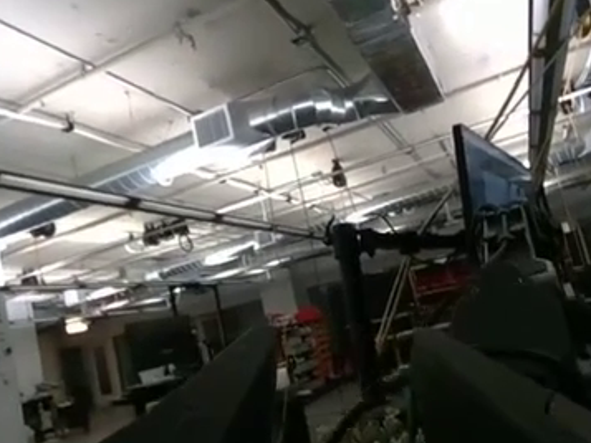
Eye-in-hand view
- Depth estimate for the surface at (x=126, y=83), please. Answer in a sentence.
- The distance from the camera to the surface at (x=126, y=83) is 135.9 in.
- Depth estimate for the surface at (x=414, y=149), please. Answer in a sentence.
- The distance from the camera to the surface at (x=414, y=149) is 207.1 in.
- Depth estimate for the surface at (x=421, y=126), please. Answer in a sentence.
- The distance from the camera to the surface at (x=421, y=126) is 187.4 in.
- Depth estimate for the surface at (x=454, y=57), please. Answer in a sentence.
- The distance from the camera to the surface at (x=454, y=57) is 150.9 in.
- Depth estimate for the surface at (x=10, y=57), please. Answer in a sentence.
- The distance from the camera to the surface at (x=10, y=57) is 118.6 in.
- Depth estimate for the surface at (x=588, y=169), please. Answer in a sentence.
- The distance from the camera to the surface at (x=588, y=169) is 188.8 in.
